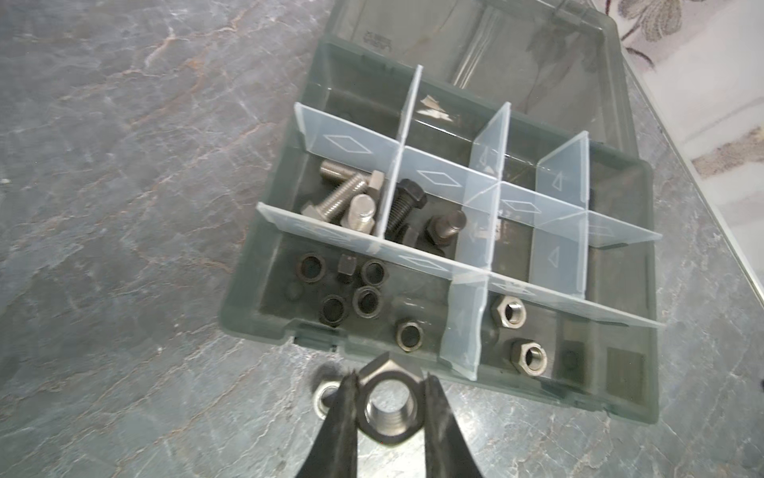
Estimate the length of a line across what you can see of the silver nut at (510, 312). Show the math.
Real size ≈ 2.8 cm
Edges: (491, 312), (525, 312)
Apparent size = 525 - 491 = 34 px
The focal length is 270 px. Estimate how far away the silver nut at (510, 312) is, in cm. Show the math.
Depth = focal length * real size / apparent size = 270 * 2.8 / 34 = 22.2 cm
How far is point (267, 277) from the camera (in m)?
0.191
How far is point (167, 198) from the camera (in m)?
0.194
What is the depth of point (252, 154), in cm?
21.3
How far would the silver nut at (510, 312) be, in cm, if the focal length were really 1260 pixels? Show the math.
Depth = focal length * real size / apparent size = 1260 * 2.8 / 34 = 103.8 cm
